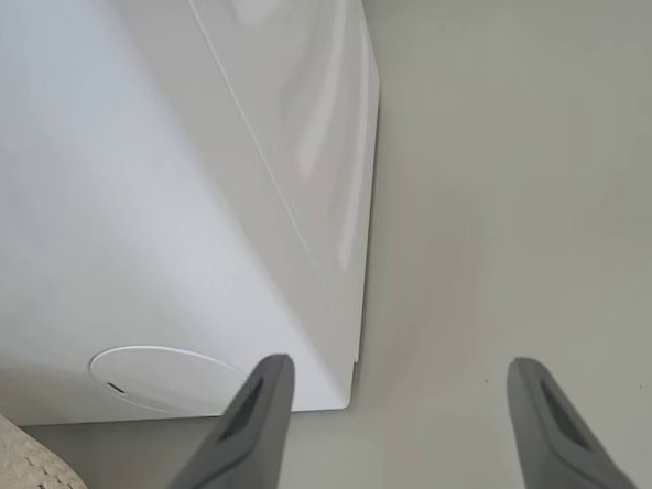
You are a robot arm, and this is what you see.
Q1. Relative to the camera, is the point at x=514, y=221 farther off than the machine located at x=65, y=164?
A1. Yes.

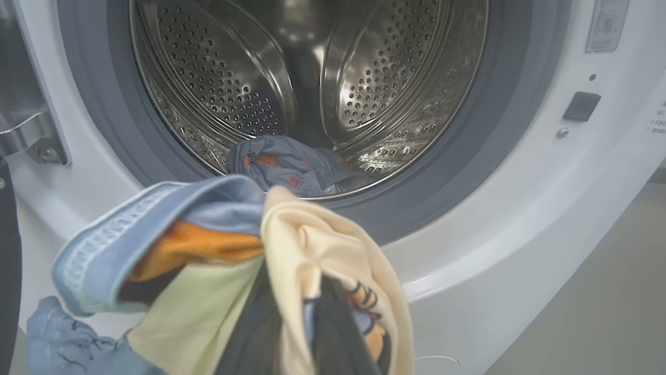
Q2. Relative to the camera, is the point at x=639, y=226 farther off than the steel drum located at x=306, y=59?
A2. Yes.

